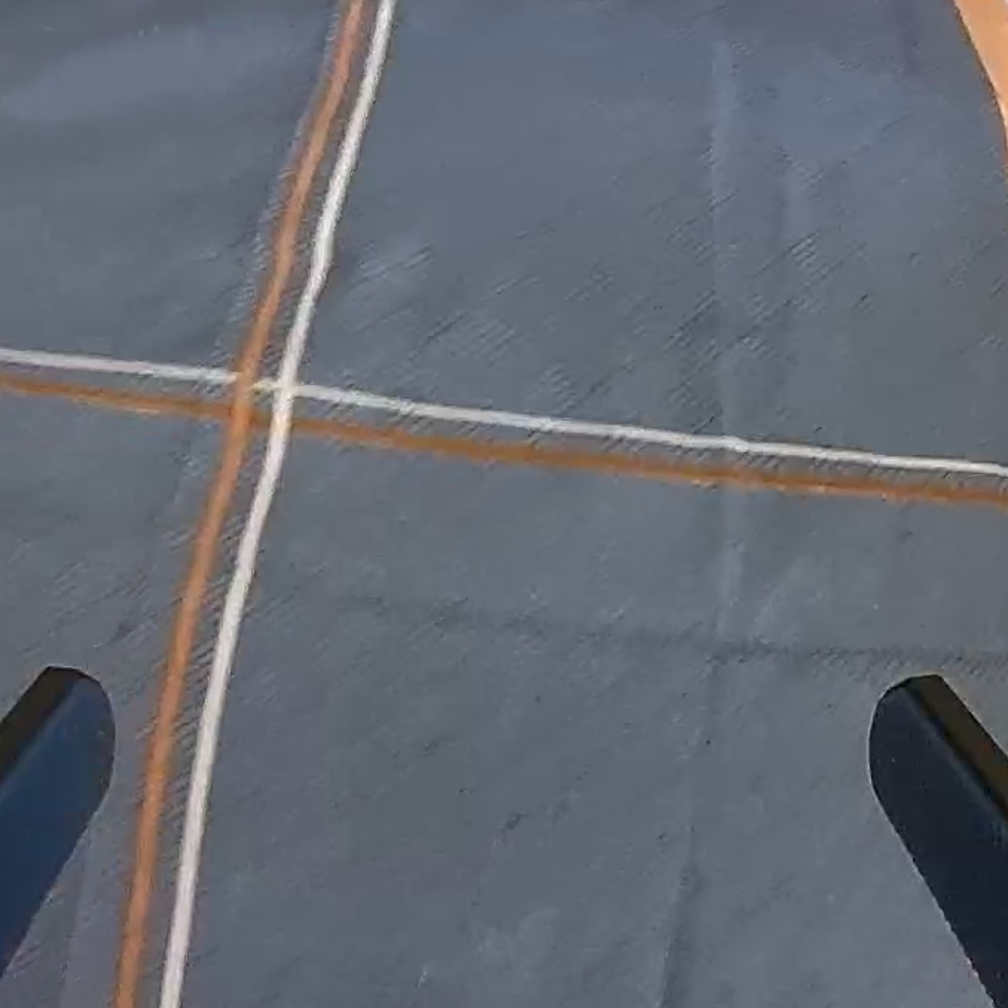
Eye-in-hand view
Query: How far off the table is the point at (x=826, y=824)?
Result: Around 0.000 m
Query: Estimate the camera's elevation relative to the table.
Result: Around 0.186 m
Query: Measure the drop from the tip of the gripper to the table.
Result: Around 0.054 m
